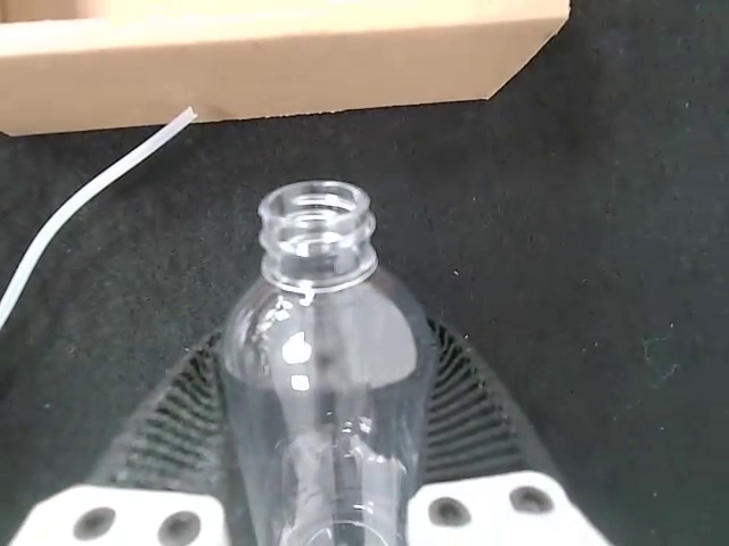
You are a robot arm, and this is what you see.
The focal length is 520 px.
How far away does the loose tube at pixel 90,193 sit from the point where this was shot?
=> Approx. 6.0 in.
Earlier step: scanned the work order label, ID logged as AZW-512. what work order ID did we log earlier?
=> The logged work order ID was AZW-512.
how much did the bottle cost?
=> The photo doesn't show what the bottle cost, so I can't tell.
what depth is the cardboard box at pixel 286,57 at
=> Approx. 5.2 in.
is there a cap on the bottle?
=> No, the neck is open.
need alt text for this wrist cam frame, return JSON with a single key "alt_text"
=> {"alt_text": "Clear bottle between two black ribbed gripper fingers, with a thin white tube and a cardboard box on a dark surface"}
